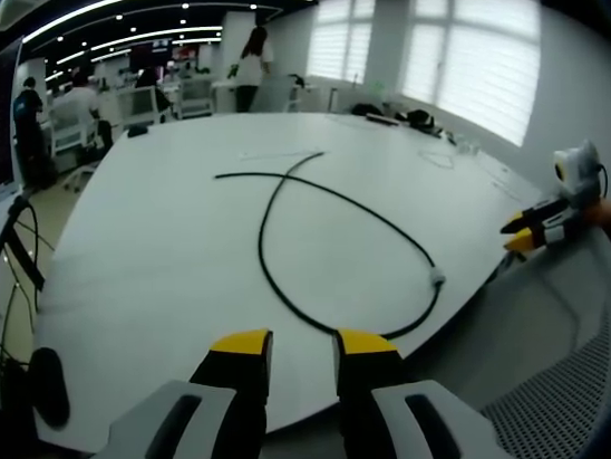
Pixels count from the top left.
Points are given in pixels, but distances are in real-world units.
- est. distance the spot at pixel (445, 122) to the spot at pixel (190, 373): 2775 mm.
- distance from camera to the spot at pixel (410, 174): 669 mm.
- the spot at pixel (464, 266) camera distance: 362 mm.
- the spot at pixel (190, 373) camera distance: 186 mm.
